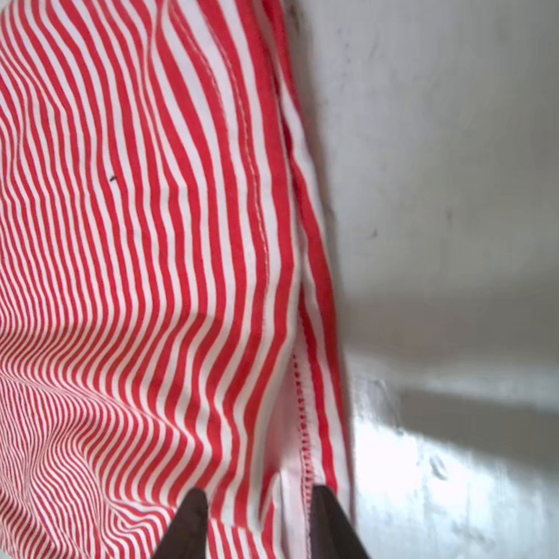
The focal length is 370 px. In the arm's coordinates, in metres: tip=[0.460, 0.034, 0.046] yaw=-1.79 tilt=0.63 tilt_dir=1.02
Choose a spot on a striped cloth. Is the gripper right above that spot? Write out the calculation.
Striped cloth: at (89, 216)
Spot straight below the gripper: (307, 440)
Gap right in the picture ≈ -0.103 m
Gap up in the picture ≈ 0.062 m
Picture right, in the arm's axes = (cos(yaw), sin(yaw)) = (cos(-1.79), sin(-1.79)) = (-0.217, -0.976)
Picture up, in the arm's axes = (-sin(yaw), cos(yaw)) = (0.976, -0.217)
Move = gap right × picture right + gap up × picture up = -0.103 × (-0.217, -0.976) + 0.062 × (0.976, -0.217) = (0.083, 0.087) m
Goal = tip + move = (0.460, 0.034) + (0.083, 0.087) = (0.543, 0.121) m
Length of the move = √(0.083² + 0.087²) = 0.120 m
Lined up (within 0.02 m)? 0.120 ≥ 0.02, so no
